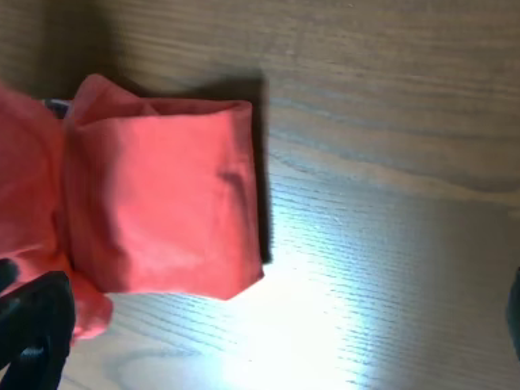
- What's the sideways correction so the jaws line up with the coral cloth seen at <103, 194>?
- 5.7 inches to the left.
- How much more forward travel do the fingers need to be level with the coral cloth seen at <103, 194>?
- 8.7 inches.
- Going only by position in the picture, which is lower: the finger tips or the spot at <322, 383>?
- The spot at <322, 383>.
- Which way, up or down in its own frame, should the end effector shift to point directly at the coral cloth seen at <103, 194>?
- Down.
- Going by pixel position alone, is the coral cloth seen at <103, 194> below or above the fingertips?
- Above.
